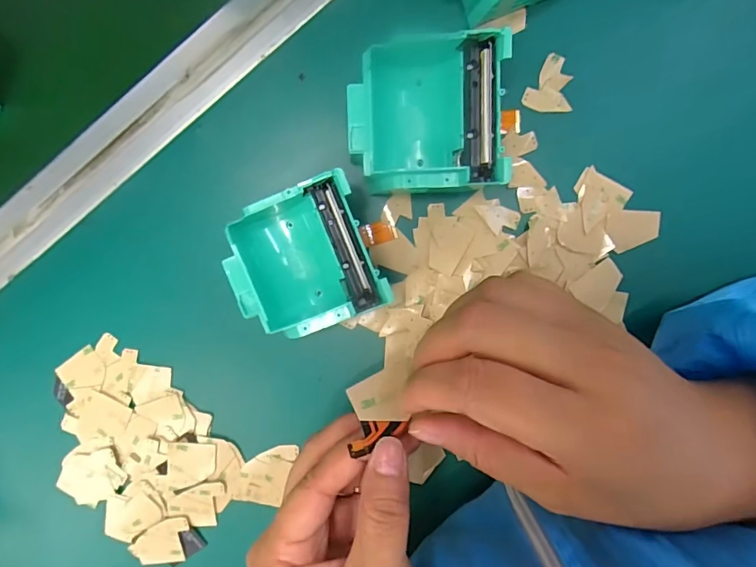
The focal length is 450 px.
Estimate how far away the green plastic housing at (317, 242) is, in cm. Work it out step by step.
Opposite edges: (230, 286), (360, 232)
True span ~ 7.7 cm
Span in the image = sqrt((360 - 230)**2 + (286 - 232)**2) = 141 px
Distance from the camera = focal length * true span / span in the image = 450 * 7.7 / 141 = 24.6 cm
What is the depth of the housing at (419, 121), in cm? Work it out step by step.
Opposite edges: (346, 111), (500, 111)
True span ~ 8.1 cm
Span in the image = 500 - 346 = 154 px
Distance from the camera = focal length * true span / span in the image = 450 * 8.1 / 154 = 23.7 cm
